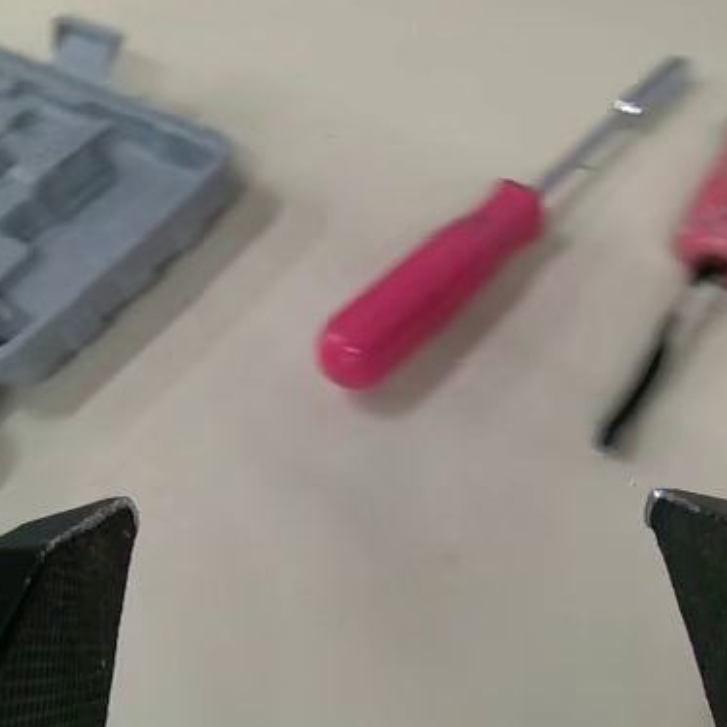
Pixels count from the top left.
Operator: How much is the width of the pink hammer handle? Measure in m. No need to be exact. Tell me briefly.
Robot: About 0.02 m across.
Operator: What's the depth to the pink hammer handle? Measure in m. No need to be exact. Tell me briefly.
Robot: Maybe 0.21 m.
